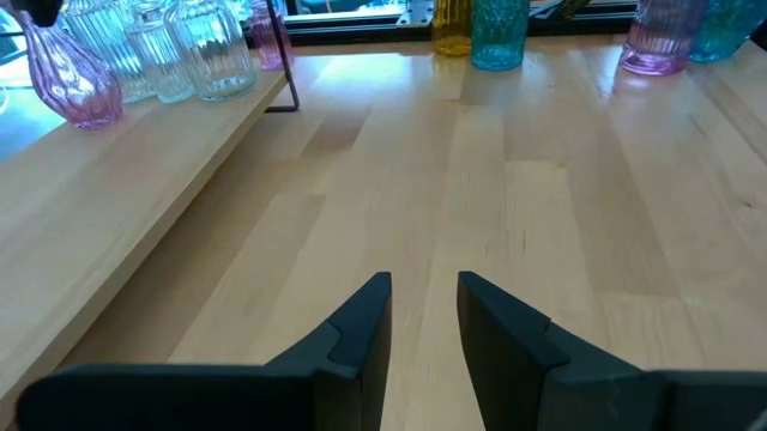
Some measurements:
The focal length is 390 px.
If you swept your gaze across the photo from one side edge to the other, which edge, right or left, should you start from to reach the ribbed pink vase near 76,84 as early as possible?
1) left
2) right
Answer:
1) left
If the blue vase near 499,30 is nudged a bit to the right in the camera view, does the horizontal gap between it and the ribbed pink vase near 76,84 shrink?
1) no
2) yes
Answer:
1) no
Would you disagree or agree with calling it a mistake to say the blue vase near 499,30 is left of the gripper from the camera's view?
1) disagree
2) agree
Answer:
2) agree
